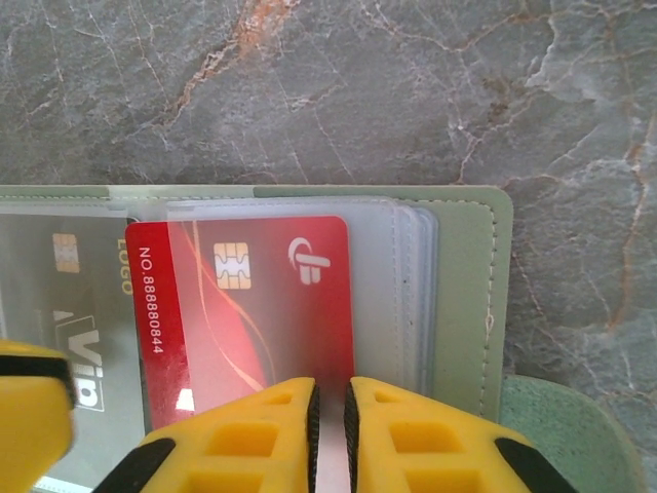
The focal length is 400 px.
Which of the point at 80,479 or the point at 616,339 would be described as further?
the point at 80,479

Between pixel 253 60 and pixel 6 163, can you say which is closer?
pixel 253 60

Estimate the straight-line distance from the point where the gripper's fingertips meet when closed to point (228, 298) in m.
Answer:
0.033

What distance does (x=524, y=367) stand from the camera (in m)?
0.088

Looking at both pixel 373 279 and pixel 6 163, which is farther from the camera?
pixel 6 163

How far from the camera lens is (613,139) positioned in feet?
0.252

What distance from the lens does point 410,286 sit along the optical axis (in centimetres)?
8.6

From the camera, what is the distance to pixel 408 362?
89 millimetres

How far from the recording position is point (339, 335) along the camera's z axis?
3.56 inches

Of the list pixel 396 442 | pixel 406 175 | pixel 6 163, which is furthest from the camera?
pixel 6 163

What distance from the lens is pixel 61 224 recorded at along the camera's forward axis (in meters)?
0.111

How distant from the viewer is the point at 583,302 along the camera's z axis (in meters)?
0.083

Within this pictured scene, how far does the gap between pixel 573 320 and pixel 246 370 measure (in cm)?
7.4

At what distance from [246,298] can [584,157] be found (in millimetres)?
77

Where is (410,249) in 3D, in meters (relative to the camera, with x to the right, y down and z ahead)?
(0.016, 0.001, 0.084)

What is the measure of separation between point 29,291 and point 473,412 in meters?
0.127

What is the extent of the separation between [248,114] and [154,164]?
3.1cm

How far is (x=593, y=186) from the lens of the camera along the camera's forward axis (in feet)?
0.259

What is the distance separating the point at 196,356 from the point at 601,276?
3.63 inches

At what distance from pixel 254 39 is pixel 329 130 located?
0.093 feet

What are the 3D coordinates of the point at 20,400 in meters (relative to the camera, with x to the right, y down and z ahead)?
(-0.058, 0.029, 0.074)

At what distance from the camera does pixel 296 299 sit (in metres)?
0.091

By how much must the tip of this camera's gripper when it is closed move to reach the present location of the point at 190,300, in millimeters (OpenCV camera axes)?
(-34, -22, 2)

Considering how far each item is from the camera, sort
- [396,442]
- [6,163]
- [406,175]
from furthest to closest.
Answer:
[6,163] > [406,175] > [396,442]

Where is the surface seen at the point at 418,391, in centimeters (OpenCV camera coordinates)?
(1.9, 3.3, 8.9)

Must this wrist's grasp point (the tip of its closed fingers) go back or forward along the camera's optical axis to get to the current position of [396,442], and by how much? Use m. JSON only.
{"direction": "back", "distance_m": 0.024}

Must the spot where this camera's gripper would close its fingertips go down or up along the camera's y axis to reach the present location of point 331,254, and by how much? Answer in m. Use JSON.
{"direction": "up", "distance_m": 0.033}
